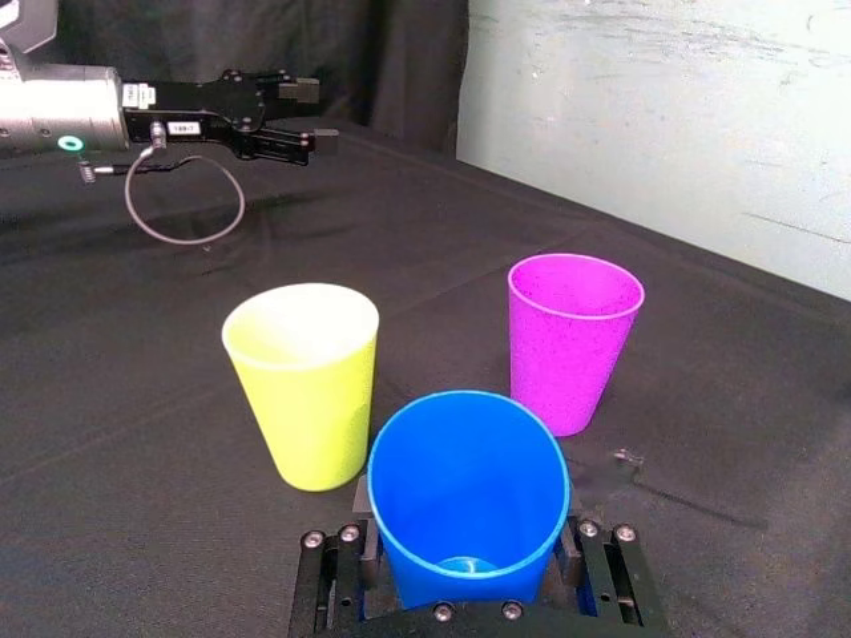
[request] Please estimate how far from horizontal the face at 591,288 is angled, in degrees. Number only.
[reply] 82
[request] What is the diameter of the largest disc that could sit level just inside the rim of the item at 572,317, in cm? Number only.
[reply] 6
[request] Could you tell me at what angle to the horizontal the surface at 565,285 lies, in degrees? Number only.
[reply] 82
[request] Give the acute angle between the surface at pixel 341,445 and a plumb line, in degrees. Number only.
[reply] 9
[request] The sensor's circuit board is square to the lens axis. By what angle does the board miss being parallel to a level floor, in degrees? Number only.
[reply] 57
